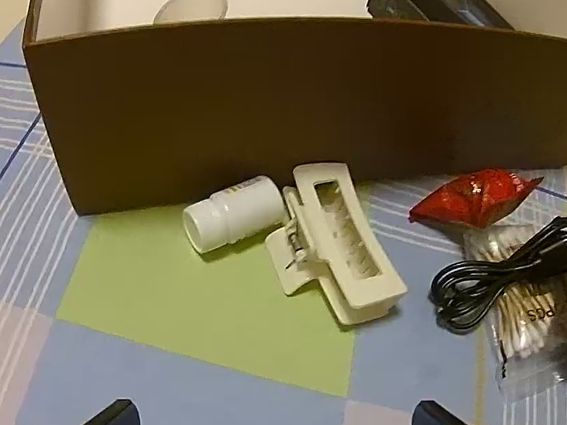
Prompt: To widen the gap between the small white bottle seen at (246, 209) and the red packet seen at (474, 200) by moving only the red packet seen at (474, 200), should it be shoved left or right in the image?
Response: right

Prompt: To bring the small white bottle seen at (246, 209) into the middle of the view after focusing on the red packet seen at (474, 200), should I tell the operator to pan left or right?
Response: left

